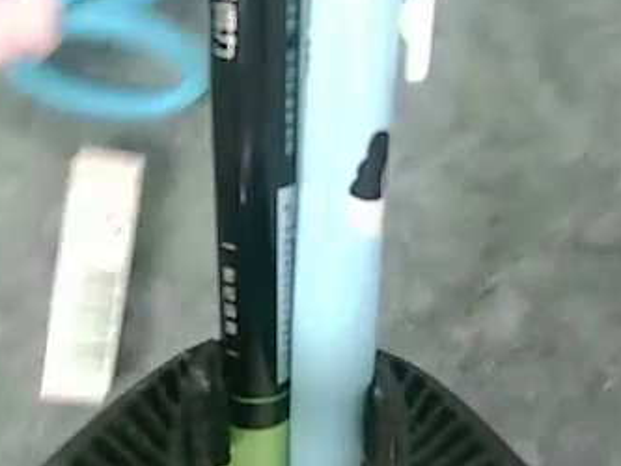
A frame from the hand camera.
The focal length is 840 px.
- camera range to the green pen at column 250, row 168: 11 cm
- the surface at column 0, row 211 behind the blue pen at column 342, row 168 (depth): 11 cm
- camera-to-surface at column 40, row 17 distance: 17 cm
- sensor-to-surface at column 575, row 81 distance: 24 cm
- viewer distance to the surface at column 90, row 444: 10 cm
